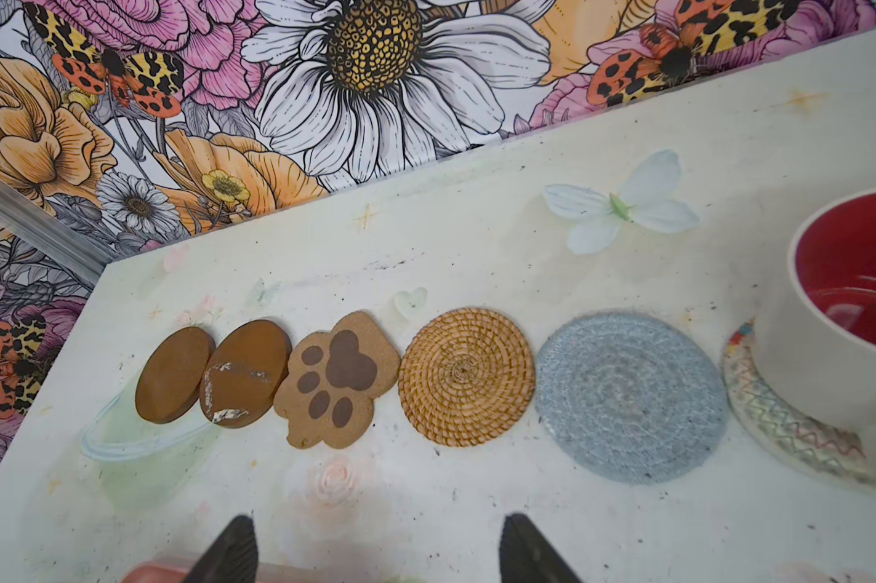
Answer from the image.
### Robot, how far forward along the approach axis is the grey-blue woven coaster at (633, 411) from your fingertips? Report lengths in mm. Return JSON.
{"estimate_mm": 137}

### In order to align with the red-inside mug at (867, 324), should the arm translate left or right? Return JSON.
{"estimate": "right"}

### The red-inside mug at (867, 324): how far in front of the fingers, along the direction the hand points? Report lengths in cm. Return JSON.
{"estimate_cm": 12.5}

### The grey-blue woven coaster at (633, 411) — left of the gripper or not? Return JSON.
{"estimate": false}

